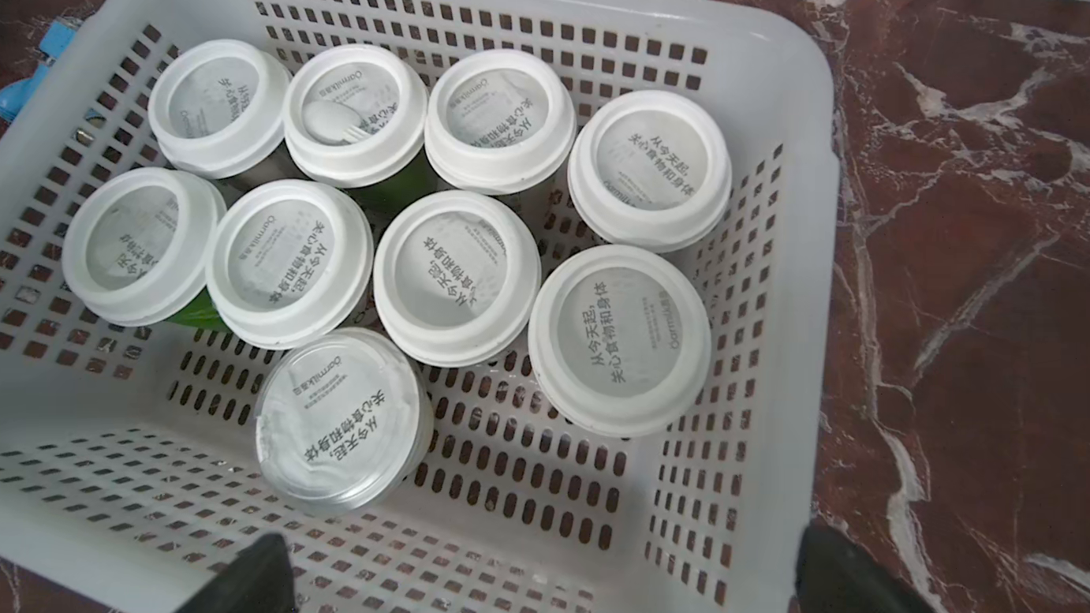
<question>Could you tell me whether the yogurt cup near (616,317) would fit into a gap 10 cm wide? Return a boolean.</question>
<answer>True</answer>
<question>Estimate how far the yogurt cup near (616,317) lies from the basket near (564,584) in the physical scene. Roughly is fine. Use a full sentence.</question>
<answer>The actual distance between the basket near (564,584) and the yogurt cup near (616,317) is close to 11 cm.</answer>
